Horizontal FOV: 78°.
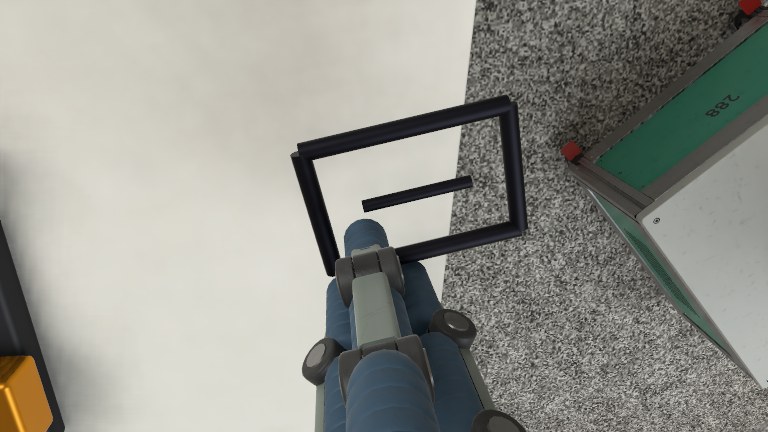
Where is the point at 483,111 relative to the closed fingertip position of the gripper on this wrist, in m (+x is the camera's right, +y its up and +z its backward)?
(0.036, 0.059, 0.017)

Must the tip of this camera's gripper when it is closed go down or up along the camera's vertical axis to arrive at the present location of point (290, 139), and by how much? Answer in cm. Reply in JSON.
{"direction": "up", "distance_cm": 5.9}

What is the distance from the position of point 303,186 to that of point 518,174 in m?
0.076

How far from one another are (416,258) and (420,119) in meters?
0.052

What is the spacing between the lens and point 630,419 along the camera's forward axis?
4.724ft

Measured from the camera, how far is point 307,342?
262 millimetres

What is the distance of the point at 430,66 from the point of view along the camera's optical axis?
0.208 metres

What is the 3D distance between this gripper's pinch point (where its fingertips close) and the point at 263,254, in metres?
0.085

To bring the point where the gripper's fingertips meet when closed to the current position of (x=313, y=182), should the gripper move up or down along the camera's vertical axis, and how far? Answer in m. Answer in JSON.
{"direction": "up", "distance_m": 0.036}

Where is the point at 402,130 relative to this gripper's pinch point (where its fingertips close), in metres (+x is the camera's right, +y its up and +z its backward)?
(0.009, 0.053, 0.017)

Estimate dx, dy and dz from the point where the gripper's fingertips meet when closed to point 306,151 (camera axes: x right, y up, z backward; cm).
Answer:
(-2.3, 4.6, 1.8)

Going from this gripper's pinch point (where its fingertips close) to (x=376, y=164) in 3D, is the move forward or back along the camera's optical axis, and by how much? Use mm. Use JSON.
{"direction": "forward", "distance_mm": 50}

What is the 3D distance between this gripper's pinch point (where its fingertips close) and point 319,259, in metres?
0.074

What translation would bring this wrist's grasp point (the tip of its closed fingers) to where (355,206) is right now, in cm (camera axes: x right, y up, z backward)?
(-1.1, 2.9, -5.7)

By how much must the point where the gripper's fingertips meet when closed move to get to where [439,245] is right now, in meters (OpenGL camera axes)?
(0.024, 0.014, -0.004)

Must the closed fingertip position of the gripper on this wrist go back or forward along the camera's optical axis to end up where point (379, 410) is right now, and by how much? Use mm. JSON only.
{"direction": "back", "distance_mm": 99}

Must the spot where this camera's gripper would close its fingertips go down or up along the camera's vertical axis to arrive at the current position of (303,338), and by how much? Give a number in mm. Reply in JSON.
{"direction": "down", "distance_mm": 42}

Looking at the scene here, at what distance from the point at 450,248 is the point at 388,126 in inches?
2.06

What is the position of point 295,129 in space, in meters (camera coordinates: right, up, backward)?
(-0.040, 0.039, -0.213)

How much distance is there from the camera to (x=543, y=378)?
1.330 meters
